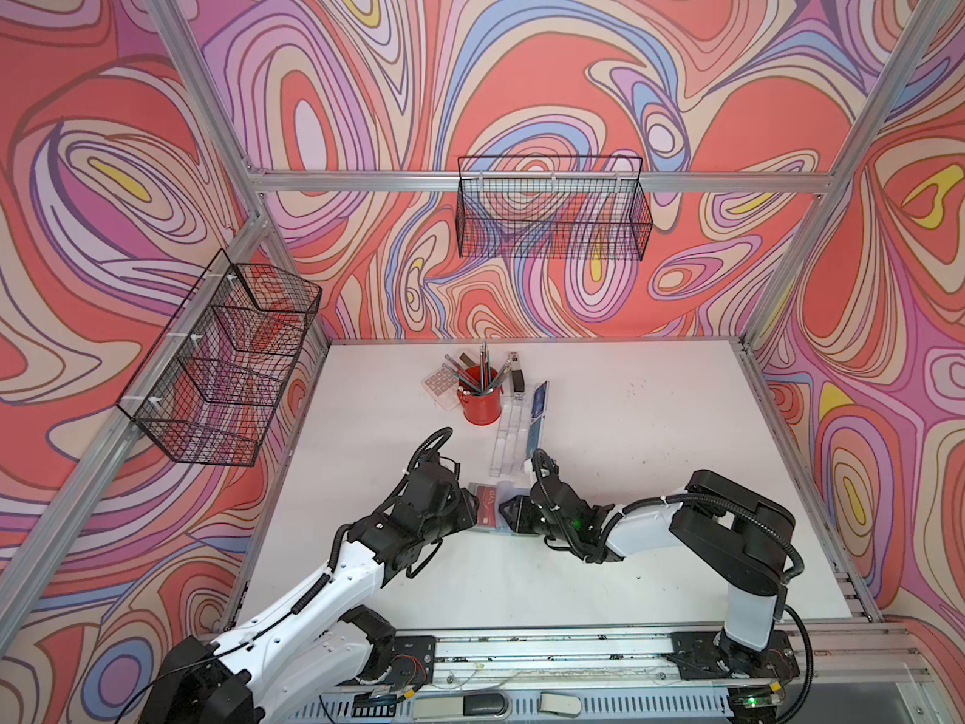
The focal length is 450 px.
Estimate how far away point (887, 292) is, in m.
0.807
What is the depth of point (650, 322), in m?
1.249
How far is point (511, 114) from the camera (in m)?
0.860
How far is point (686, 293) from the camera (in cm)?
117.9
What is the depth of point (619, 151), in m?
0.917
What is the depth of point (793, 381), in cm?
109.4
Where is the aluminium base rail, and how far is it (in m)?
(758, 675), 0.662 m
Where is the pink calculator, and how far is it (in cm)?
(442, 383), 112.2 cm
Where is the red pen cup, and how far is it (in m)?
(480, 395), 1.005 m
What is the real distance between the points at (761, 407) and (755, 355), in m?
0.217
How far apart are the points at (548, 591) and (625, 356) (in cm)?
64.9
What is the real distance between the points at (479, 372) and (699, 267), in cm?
61.8
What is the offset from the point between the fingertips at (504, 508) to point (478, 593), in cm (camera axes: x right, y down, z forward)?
-4.5, 13.2, -8.8
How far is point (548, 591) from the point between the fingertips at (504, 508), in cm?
17.7
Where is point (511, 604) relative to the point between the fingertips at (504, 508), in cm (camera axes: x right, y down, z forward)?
1.6, 14.7, -10.0
